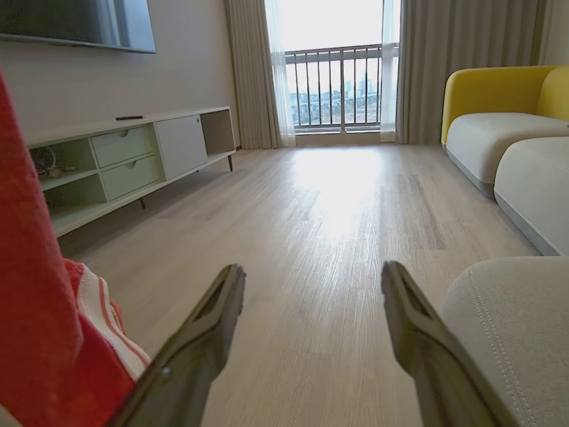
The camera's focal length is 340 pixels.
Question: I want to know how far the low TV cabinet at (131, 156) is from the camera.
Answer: The distance between the lens and the low TV cabinet at (131, 156) is 1.63 metres.

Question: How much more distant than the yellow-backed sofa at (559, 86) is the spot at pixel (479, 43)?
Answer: Relative to the yellow-backed sofa at (559, 86), the spot at pixel (479, 43) is further back by 0.94 metres.

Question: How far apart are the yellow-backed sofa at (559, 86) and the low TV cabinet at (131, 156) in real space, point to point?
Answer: The vector from the yellow-backed sofa at (559, 86) to the low TV cabinet at (131, 156) has a length of 2.34 metres.

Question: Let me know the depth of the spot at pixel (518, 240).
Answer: By my estimate, the spot at pixel (518, 240) is 1.20 metres from the camera.

